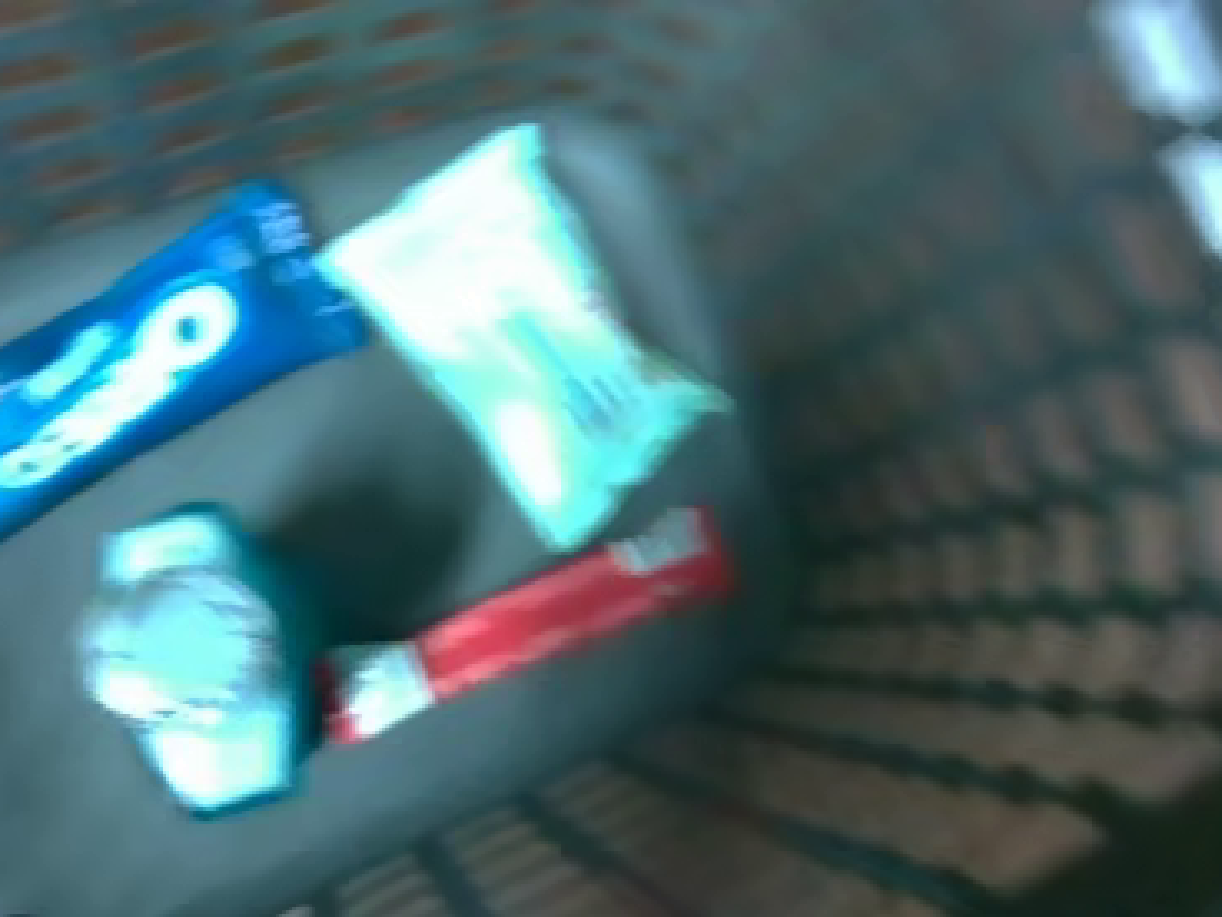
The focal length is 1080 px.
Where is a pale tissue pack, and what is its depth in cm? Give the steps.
Pixel: (469, 270)
Edges: (419, 185), (651, 471)
Span in pixels = sqrt((651 - 419)^2 + (471 - 185)^2) = 368 px
Physical span ≈ 12.9 cm
Depth = focal length * physical span / span in pixels = 1080 * 12.9 / 368 = 37.9 cm
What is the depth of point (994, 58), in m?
0.263
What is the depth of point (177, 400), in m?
0.343
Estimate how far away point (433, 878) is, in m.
0.322
